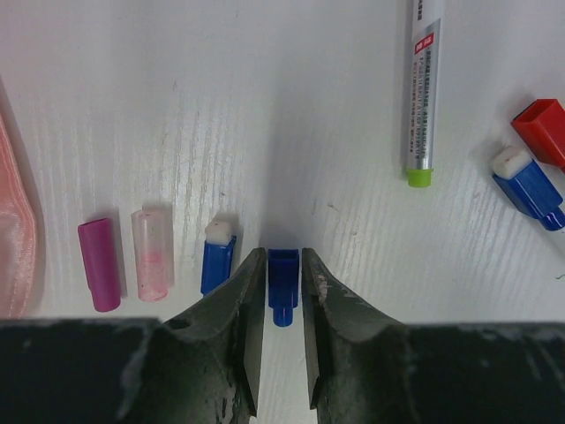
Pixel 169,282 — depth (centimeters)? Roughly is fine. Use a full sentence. The camera sees pixel 169,282 at a depth of 15 centimeters.
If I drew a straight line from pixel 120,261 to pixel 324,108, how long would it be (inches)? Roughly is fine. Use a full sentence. The Euclidean distance from pixel 120,261 to pixel 324,108 measures 4 inches.
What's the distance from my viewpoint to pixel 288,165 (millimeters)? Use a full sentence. Seen from the camera, pixel 288,165 lies at a depth of 141 millimeters.
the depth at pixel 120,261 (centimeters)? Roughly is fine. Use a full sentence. The distance between the lens and pixel 120,261 is 15 centimeters.
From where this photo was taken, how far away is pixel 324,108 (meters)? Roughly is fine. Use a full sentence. From the lens, pixel 324,108 is about 0.13 meters away.
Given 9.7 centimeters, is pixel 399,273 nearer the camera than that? no
